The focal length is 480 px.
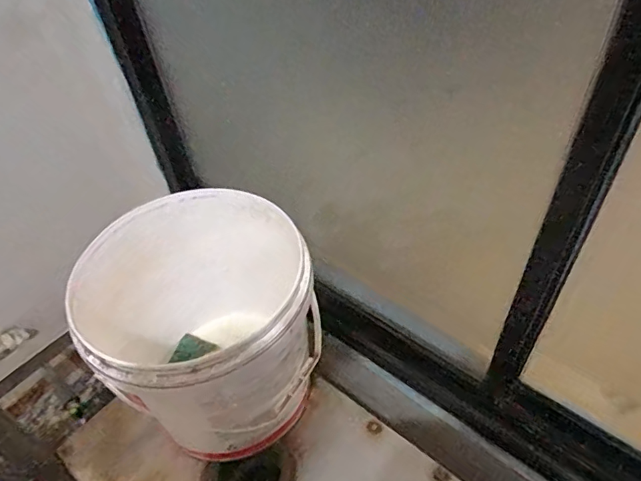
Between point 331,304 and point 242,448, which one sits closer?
point 242,448

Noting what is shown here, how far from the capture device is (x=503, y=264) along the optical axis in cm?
70.5

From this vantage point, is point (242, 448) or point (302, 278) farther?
point (242, 448)

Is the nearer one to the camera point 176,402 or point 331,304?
point 176,402

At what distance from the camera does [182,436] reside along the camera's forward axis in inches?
24.36

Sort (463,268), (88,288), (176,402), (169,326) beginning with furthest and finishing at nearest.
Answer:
(169,326)
(463,268)
(88,288)
(176,402)

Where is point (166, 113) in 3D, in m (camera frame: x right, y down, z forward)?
(-0.283, -0.234, 0.887)

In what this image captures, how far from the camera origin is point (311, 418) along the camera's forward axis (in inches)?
30.67

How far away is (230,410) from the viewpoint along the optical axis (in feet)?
2.022

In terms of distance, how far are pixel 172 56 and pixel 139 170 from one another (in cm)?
51.1

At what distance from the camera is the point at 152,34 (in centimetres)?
74.2

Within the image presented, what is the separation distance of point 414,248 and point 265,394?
0.999 feet

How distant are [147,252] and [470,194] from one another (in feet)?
1.554

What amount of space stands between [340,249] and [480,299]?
0.227 meters

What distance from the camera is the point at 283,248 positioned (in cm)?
89.3

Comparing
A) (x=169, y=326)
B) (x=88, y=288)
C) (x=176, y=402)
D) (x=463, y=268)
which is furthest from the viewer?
(x=169, y=326)

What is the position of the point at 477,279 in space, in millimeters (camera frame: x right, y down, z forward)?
(236, 59, 725)

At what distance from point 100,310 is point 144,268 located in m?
0.085

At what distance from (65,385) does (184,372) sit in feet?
2.557

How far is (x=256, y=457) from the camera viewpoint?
738mm

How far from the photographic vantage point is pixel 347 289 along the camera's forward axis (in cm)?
77.0

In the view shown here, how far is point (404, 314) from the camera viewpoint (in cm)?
77.4

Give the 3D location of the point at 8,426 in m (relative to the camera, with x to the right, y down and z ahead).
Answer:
(-0.689, 0.411, 1.063)
